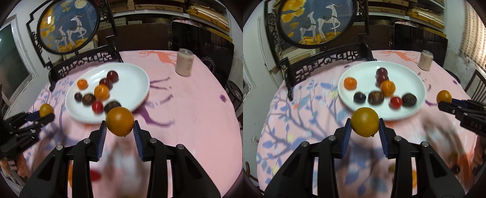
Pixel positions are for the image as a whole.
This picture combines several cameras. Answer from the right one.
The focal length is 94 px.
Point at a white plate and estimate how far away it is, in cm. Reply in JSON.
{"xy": [413, 82], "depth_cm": 27.9}
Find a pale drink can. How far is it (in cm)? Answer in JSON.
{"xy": [425, 60], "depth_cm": 33.8}
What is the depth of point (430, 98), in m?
0.248
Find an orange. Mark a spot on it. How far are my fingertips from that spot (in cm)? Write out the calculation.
Where the fingertips would meet: at (364, 120), depth: about 13.1 cm
Orange: at (365, 124), depth: about 10.0 cm
Ahead = object depth - fingertip depth = 10.0 - 13.1 = -3.1 cm
Right of the fingertips: about 0.1 cm
Down from the fingertips: about -0.4 cm
Straight-line distance = sqrt(ahead^2 + right^2 + down^2) = sqrt((-3.1)^2 + 0.1^2 + (-0.4)^2) = 3.1 cm
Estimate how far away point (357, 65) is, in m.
0.327
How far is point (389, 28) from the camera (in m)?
0.861
